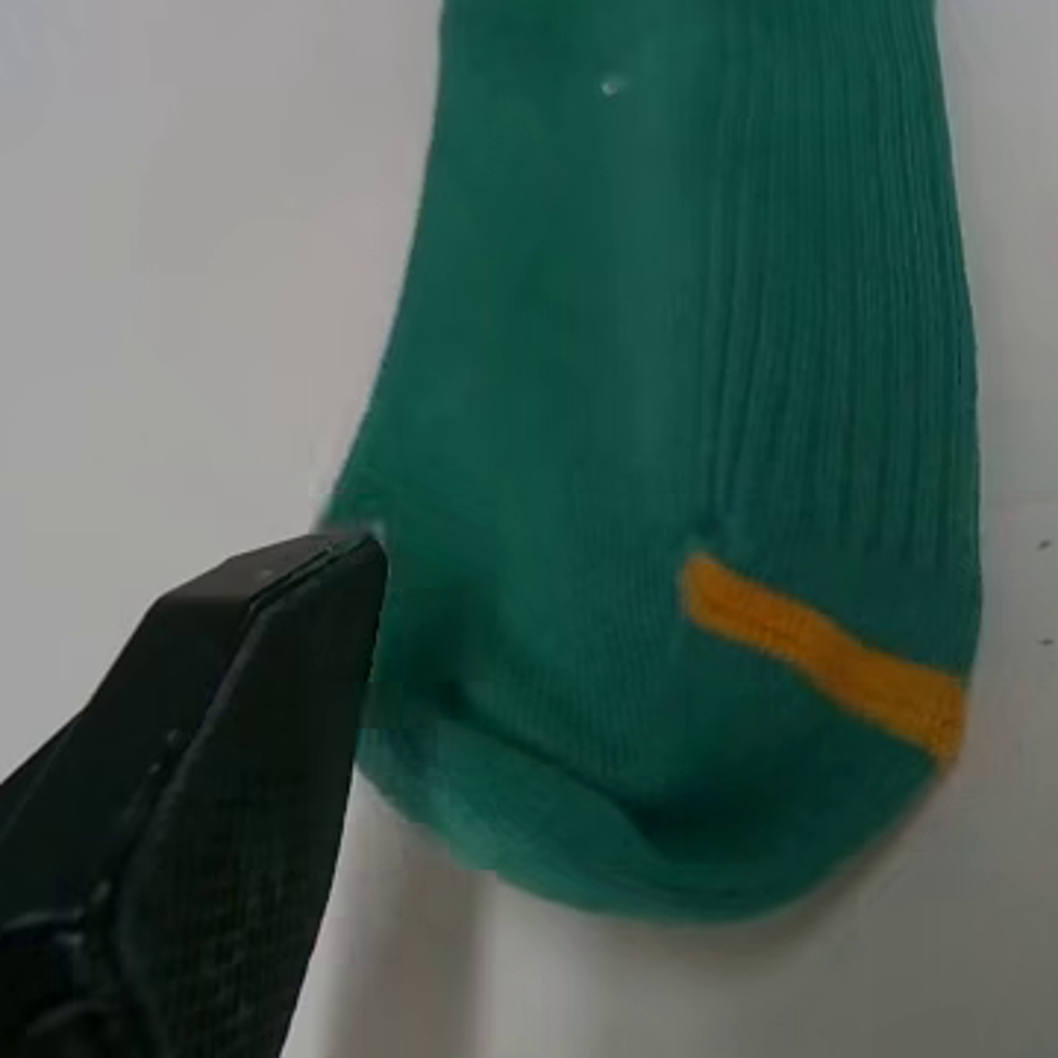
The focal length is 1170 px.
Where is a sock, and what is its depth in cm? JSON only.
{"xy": [662, 462], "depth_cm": 11.2}
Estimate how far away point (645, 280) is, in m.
0.127
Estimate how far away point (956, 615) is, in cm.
10.3
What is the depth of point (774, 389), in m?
0.113
